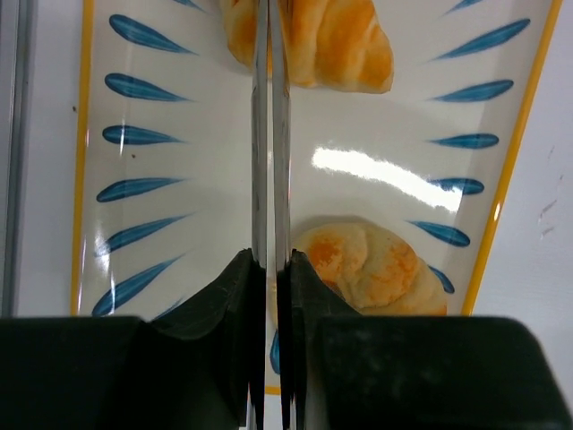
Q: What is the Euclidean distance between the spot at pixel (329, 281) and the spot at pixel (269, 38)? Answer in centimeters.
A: approx. 13.6 cm
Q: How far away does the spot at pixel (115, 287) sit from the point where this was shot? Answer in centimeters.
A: approx. 22.9 cm
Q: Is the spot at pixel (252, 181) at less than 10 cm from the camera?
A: no
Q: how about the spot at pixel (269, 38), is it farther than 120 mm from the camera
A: yes
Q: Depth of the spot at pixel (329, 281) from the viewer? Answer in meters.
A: approx. 0.211 m
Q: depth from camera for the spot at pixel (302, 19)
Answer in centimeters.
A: approx. 15.3 cm
